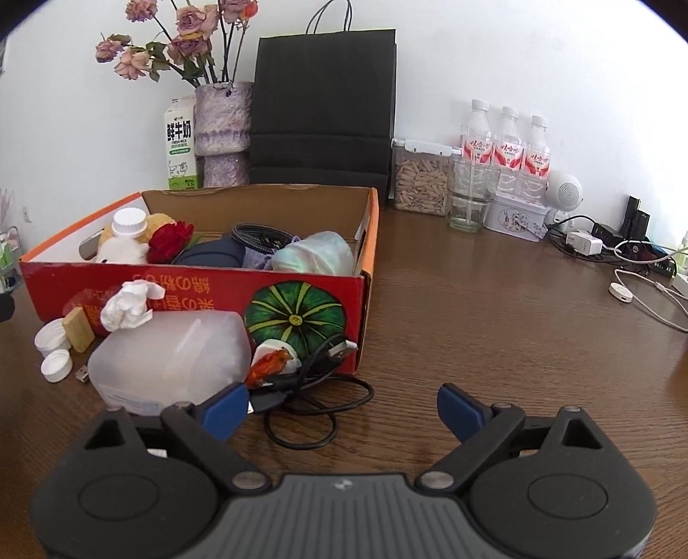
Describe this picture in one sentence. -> A two-jawed gripper with blue pads faces a wooden table holding an open cardboard box of assorted items, with loose clutter in front of it and a bag, flowers, bottles and cables further back.
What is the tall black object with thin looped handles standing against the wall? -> It is a black paper shopping bag.
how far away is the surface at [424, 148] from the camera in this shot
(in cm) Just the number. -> 46.2
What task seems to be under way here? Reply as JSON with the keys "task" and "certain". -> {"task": "picking up or sorting items on a cluttered table, possibly into or out of the open box", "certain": false}
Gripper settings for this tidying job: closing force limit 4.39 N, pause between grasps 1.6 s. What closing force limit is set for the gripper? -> 4.39 N
